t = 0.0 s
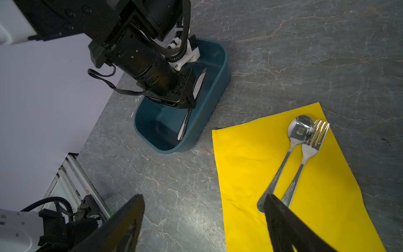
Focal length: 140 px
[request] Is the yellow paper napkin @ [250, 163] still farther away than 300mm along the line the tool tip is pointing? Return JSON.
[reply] {"value": false}
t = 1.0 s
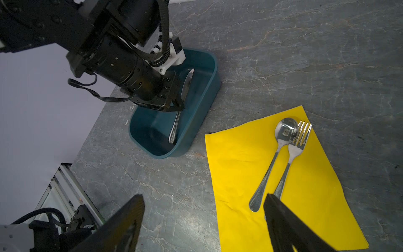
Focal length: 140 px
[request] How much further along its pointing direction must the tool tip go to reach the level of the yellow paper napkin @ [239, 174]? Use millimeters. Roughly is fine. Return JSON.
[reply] {"value_mm": 134}
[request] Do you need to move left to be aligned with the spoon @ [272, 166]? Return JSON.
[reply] {"value": false}
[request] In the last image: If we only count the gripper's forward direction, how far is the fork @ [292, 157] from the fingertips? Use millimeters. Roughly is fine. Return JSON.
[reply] {"value_mm": 128}
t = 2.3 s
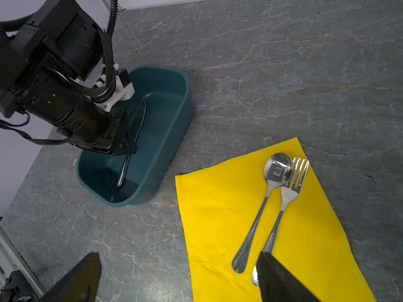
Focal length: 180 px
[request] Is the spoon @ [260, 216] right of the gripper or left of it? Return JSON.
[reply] {"value": "right"}
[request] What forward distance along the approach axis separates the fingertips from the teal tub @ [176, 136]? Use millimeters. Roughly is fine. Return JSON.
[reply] {"value_mm": 231}
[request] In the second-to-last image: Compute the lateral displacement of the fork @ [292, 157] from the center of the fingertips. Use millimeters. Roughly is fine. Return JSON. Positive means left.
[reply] {"left_mm": -154}
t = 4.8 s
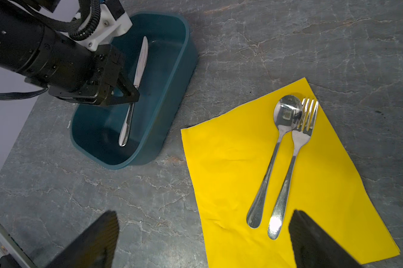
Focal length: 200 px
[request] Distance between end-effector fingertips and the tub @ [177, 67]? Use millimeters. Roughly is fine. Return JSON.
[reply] {"value_mm": 223}
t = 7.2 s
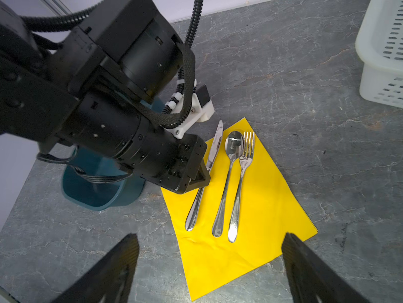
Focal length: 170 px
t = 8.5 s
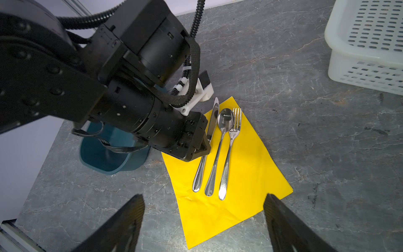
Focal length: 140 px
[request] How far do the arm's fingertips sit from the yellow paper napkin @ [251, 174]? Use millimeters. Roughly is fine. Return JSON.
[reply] {"value_mm": 186}
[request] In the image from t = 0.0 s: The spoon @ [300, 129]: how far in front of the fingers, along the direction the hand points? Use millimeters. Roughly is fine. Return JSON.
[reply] {"value_mm": 135}
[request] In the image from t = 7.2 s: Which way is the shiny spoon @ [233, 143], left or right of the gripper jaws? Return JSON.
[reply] {"value": "right"}
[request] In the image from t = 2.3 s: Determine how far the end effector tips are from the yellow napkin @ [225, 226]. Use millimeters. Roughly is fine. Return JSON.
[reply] {"value_mm": 194}
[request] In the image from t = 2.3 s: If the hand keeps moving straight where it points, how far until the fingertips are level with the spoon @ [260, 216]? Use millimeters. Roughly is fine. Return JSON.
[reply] {"value_mm": 131}
